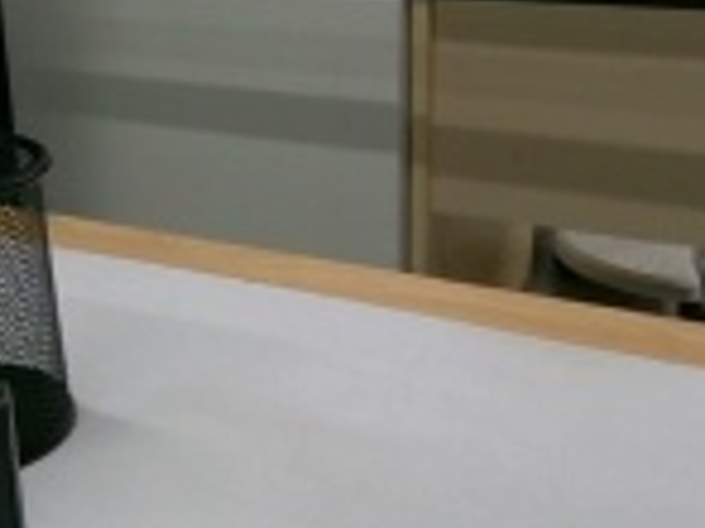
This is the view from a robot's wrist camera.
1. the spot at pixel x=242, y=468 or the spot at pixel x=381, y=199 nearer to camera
spot at pixel x=242, y=468
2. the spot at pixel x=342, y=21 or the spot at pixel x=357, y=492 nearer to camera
spot at pixel x=357, y=492
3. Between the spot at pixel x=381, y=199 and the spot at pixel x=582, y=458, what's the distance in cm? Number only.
128.4
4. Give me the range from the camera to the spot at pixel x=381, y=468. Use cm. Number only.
34.9
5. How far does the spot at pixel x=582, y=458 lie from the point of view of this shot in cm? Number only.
35.4
